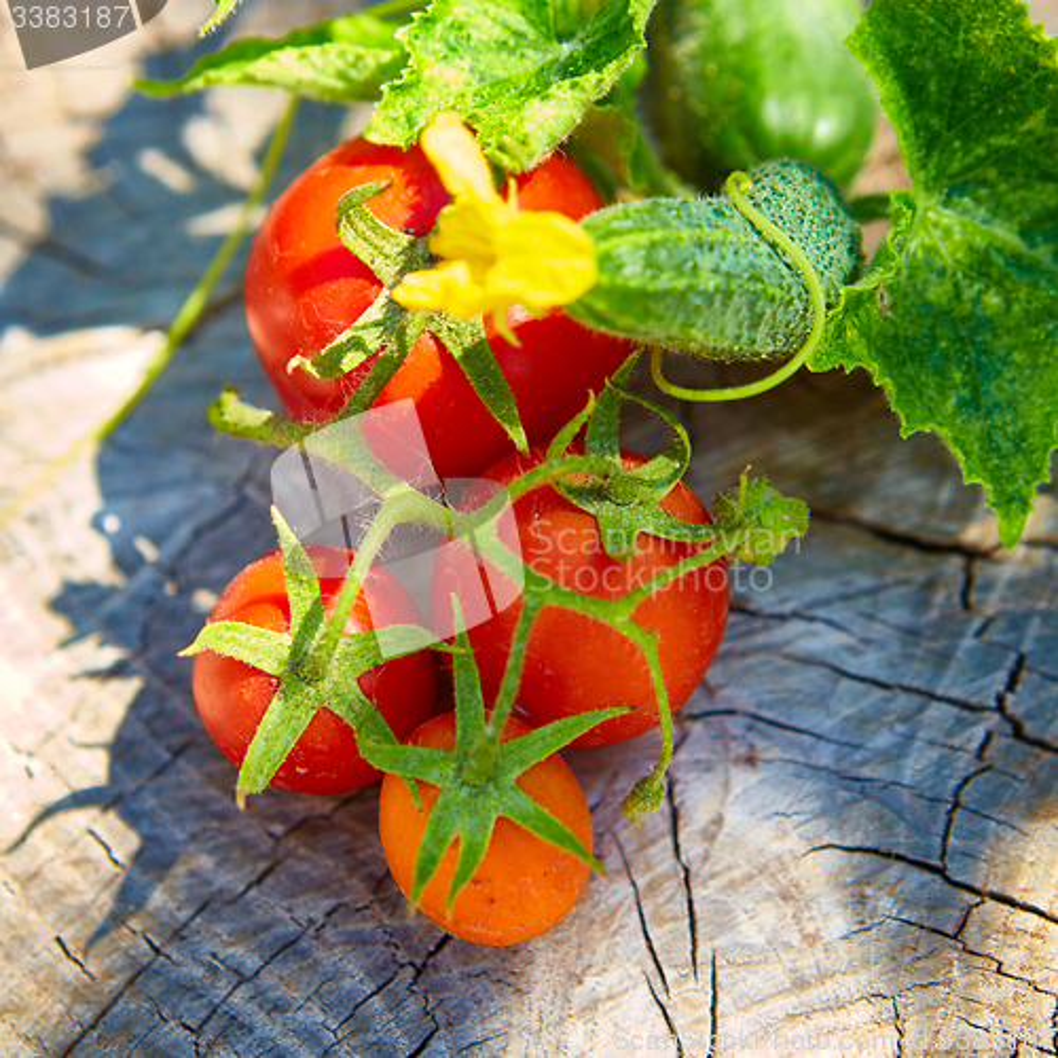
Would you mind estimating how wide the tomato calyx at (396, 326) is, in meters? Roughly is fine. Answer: approx. 0.04 meters
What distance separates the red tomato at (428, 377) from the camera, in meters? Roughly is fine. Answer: approx. 0.25 meters
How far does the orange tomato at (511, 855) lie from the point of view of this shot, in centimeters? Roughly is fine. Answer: approx. 22 centimeters
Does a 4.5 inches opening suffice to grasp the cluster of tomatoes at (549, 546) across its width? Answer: yes
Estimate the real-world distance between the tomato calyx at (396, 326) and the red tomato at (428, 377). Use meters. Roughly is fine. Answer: approx. 0.01 meters
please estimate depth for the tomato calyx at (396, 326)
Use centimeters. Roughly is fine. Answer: approx. 24 centimeters
